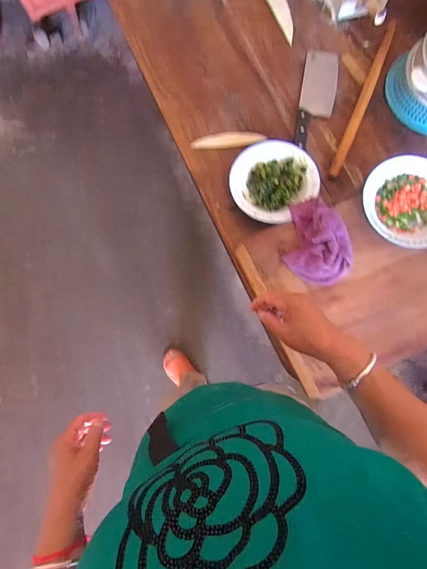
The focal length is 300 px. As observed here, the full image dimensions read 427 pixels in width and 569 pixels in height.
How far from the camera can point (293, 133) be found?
69.9 centimetres

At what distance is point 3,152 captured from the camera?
150.3cm

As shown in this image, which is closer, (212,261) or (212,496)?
(212,496)

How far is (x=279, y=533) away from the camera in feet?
0.599

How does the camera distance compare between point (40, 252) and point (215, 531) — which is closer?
point (215, 531)

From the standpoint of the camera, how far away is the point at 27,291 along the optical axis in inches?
53.65

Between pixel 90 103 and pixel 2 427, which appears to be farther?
pixel 90 103

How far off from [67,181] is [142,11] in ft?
2.889

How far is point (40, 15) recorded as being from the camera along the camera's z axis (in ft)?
4.603

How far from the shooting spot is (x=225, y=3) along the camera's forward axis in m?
0.774

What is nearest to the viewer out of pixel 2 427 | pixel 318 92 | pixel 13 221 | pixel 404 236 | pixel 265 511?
pixel 265 511

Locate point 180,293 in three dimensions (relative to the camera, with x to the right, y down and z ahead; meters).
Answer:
(-0.148, 0.039, 1.352)

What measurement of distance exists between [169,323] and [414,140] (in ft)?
3.449

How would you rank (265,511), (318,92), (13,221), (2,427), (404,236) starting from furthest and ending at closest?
(13,221), (2,427), (318,92), (404,236), (265,511)

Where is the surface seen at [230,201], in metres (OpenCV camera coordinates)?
(0.038, -0.187, 0.679)

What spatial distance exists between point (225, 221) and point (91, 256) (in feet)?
2.972

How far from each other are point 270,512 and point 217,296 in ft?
3.690

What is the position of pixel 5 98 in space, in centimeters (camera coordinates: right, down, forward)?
(-104.9, -93.9, 152.6)

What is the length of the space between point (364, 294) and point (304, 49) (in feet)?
2.039

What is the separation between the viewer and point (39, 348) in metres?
1.332

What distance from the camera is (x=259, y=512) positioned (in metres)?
0.197

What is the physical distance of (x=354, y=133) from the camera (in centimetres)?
68.2

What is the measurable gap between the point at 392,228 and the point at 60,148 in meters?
1.511
